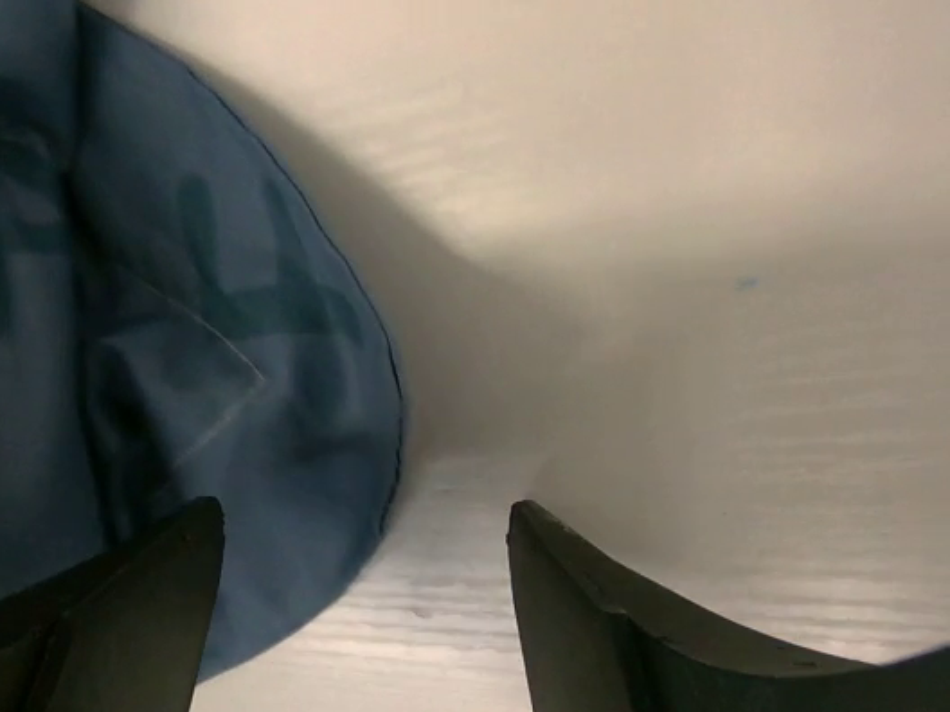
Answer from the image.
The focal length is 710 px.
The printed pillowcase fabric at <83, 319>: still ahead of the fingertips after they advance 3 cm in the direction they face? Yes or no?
Yes.
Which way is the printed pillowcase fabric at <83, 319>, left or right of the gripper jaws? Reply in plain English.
It's left for the printed pillowcase fabric at <83, 319>.
